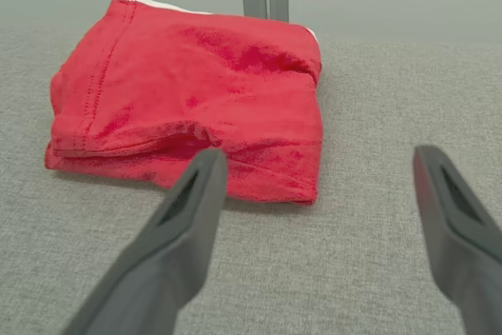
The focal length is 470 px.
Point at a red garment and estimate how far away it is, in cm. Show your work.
Position in the image: (181, 81)
Endpoints: (56, 74), (321, 117)
Span in pixels = sqrt((321 - 56)^2 + (117 - 74)^2) = 268 px
True span ≈ 15.8 cm
Depth = focal length * true span / span in pixels = 470 * 15.8 / 268 = 27.7 cm
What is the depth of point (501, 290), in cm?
7.2
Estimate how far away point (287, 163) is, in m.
0.241
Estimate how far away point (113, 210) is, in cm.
24.5
